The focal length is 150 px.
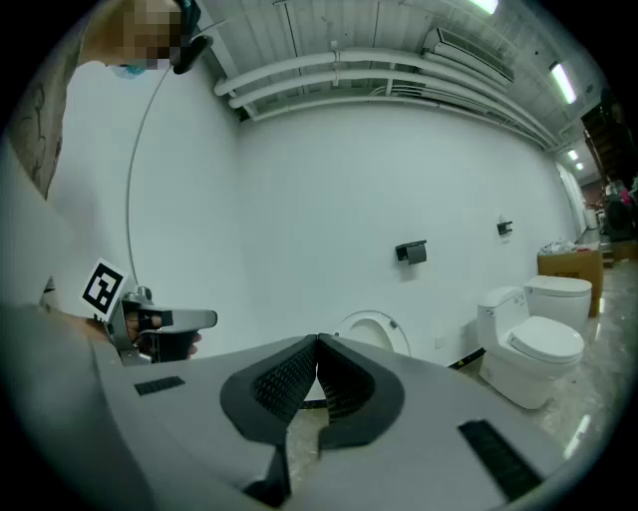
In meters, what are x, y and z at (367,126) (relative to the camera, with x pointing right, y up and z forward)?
(0.414, 1.131, 1.061)

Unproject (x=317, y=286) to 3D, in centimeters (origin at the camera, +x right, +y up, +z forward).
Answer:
(-1.8, -21.2, 97.5)

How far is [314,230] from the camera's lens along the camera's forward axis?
1.012m

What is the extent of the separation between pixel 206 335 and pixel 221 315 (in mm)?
147

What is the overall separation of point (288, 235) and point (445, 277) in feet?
3.816

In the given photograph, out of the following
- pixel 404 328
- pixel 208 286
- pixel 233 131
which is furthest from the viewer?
pixel 233 131

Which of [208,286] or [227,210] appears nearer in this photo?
[208,286]

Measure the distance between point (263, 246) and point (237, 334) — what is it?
0.614 metres

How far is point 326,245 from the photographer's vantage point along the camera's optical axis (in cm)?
99.5

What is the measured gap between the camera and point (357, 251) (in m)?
0.973

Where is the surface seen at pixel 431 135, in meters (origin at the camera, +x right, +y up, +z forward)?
(1.043, 1.124, 1.004)

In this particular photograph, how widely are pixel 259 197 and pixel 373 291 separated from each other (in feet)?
3.520

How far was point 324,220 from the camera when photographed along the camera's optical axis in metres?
1.012

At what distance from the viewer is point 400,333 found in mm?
585

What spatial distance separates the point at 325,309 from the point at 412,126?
5.821ft

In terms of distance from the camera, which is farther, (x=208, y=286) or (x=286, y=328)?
(x=286, y=328)

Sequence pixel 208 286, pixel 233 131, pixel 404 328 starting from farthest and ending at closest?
pixel 233 131 > pixel 404 328 > pixel 208 286

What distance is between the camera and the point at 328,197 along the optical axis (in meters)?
1.025

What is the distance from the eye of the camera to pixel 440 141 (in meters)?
0.991

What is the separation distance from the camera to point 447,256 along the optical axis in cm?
90.8

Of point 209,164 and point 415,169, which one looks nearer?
point 209,164

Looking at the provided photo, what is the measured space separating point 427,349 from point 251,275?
4.573 ft

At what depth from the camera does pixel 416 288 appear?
912 mm
